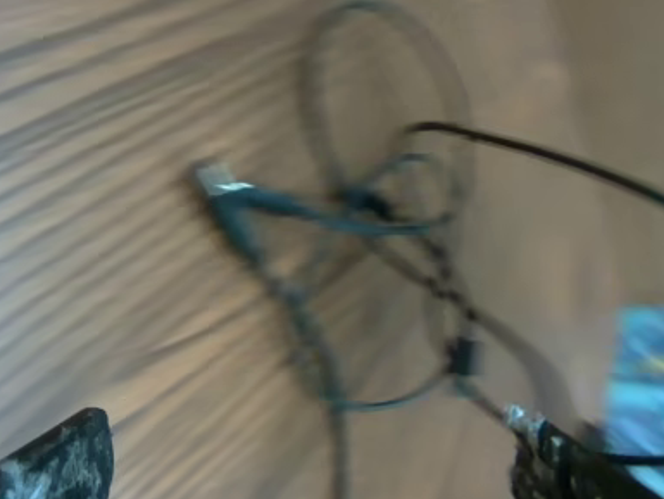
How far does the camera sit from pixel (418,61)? About 400 millimeters.
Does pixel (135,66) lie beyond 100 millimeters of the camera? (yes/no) Yes.
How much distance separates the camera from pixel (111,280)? About 180 millimeters.
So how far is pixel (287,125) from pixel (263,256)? About 68 millimeters.
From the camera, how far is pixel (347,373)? About 277 millimeters.
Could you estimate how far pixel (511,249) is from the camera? About 505 millimeters.
